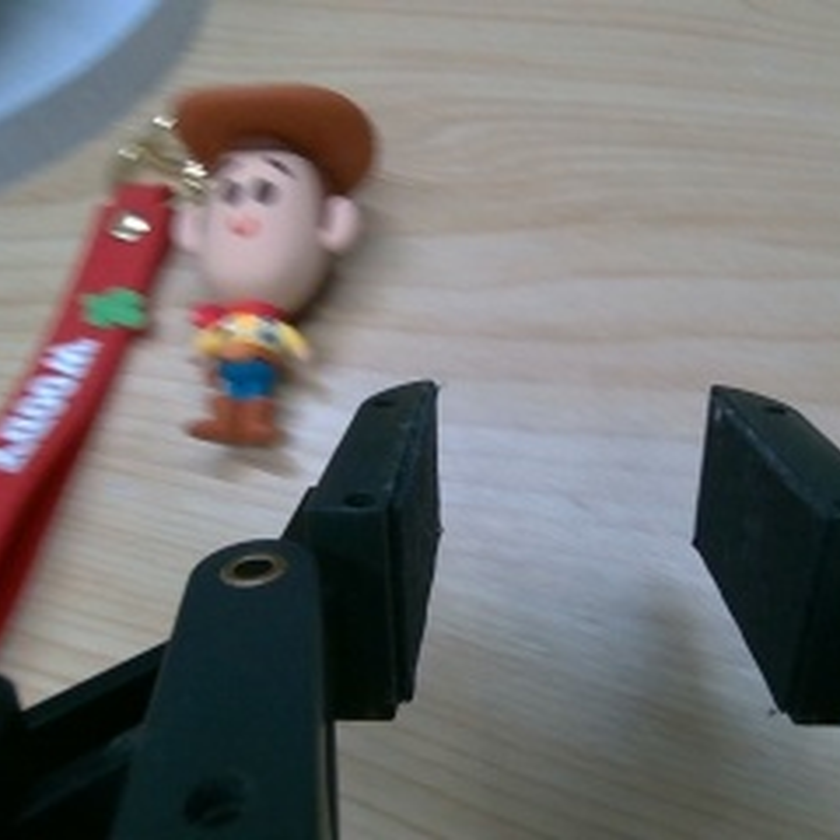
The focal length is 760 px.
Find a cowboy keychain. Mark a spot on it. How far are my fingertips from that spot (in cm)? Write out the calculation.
Where the fingertips would meet: at (569, 464), depth: about 11.2 cm
Cowboy keychain: at (278, 138), depth: about 14.7 cm
Ahead = object depth - fingertip depth = 14.7 - 11.2 = 3.5 cm
Right of the fingertips: about -5.4 cm
Down from the fingertips: about -6.1 cm
Straight-line distance = sqrt(ahead^2 + right^2 + down^2) = sqrt(3.5^2 + (-5.4)^2 + (-6.1)^2) = 8.9 cm
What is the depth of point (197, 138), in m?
0.148
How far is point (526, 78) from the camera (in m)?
0.195
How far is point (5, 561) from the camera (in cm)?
12.8
